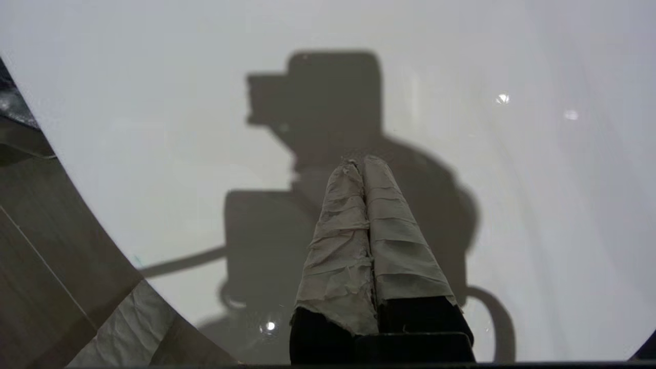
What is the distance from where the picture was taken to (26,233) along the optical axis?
489 millimetres

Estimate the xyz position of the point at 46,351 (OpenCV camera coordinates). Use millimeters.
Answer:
(-390, 226, 462)

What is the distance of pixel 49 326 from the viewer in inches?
18.69

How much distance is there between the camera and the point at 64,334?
49.1 cm

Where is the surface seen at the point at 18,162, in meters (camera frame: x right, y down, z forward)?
(-0.483, -0.041, 0.518)

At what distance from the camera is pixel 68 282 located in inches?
20.70

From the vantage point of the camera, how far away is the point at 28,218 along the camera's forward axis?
50.1 centimetres

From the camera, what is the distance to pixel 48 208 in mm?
539

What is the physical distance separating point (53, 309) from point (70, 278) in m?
0.06

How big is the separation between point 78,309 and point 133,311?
0.10 m

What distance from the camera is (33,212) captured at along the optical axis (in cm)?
51.2

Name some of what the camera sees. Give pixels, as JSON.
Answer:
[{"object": "glossy lid", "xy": [153, 128]}]

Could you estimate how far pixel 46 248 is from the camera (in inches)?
20.15
